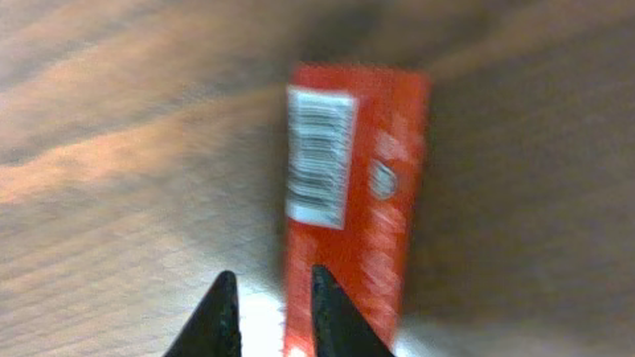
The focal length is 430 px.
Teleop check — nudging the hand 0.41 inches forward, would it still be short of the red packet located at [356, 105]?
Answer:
Yes.
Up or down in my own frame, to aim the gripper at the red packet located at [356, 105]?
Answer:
Up.
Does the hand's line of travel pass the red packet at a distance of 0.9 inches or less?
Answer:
No.
